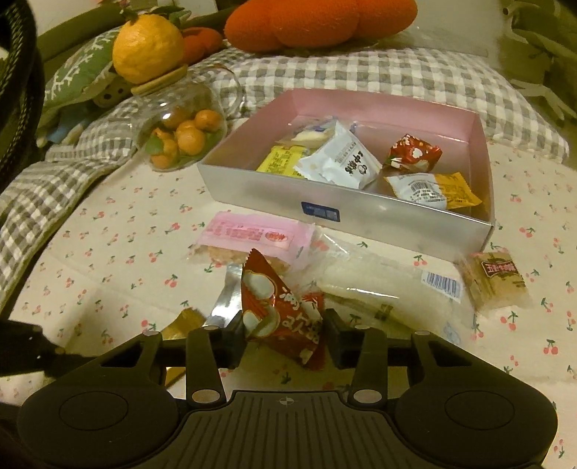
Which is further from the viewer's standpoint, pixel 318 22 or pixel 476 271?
pixel 318 22

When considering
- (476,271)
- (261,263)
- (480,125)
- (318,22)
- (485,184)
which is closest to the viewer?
(261,263)

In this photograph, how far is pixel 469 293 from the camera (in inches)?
6.16

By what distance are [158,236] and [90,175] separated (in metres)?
0.185

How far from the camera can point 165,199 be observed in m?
0.303

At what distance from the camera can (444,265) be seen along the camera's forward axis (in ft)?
0.589

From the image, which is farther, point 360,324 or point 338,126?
point 338,126

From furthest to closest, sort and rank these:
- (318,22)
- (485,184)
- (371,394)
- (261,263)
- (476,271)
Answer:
1. (318,22)
2. (485,184)
3. (476,271)
4. (261,263)
5. (371,394)

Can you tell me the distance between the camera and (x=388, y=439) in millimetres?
40

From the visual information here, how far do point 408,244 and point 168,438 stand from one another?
19.2cm

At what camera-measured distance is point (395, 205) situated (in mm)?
172

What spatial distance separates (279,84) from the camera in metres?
0.363

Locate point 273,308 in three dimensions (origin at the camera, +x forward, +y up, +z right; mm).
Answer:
(115, -31, -6)

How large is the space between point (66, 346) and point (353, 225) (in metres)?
0.288

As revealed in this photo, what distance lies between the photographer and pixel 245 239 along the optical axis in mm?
199

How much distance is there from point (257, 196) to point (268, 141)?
124mm

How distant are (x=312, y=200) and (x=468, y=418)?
0.592 ft

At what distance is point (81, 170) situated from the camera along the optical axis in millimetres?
329

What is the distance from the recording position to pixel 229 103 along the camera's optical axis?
1.277 feet

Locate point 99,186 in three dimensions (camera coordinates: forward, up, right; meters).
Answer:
(0.334, 0.074, -0.279)

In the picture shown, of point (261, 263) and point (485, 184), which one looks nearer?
point (261, 263)

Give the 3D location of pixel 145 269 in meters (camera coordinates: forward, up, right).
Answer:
(0.233, -0.032, -0.135)

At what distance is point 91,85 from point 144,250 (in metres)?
0.377
